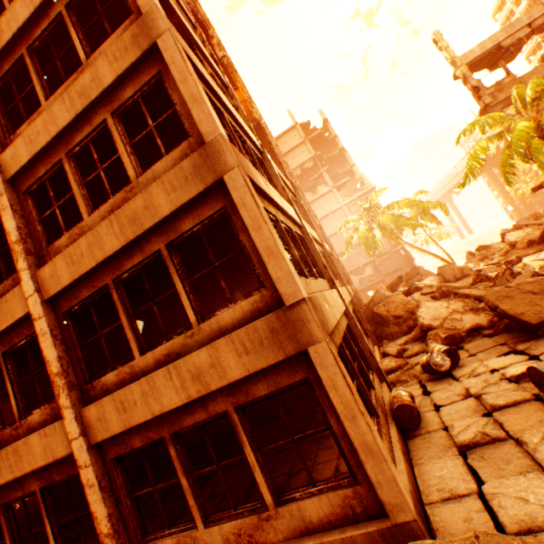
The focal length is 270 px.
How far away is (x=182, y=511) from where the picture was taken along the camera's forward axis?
248 inches

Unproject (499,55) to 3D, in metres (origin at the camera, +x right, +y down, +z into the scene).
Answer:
(15.01, -14.28, 17.95)

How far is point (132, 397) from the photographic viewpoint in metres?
4.85

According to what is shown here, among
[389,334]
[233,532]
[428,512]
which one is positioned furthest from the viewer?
[389,334]

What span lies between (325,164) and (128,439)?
4868cm

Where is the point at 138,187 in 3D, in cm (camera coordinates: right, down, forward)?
(-251, -160, 513)

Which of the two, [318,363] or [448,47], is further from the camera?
[448,47]

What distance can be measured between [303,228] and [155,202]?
522cm

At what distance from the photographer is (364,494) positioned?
12.2ft

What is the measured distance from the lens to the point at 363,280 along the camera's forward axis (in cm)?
4006

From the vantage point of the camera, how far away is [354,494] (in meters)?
3.77

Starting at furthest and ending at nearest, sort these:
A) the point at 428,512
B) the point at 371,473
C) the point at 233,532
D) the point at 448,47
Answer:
the point at 448,47, the point at 233,532, the point at 428,512, the point at 371,473

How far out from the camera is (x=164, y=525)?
606cm

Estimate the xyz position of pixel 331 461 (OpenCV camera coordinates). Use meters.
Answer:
(1.18, 3.77, 5.42)

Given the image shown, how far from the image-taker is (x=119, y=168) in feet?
25.1

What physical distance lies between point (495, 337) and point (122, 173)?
12367 millimetres

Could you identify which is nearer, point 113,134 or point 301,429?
point 113,134

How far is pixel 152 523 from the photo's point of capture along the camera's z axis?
21.1 feet

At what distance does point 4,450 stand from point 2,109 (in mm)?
7929

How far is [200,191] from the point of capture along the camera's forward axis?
4.55 metres

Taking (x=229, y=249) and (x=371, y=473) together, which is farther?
(x=229, y=249)

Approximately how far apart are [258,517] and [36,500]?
62.7ft

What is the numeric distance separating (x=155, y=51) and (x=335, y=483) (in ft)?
25.9
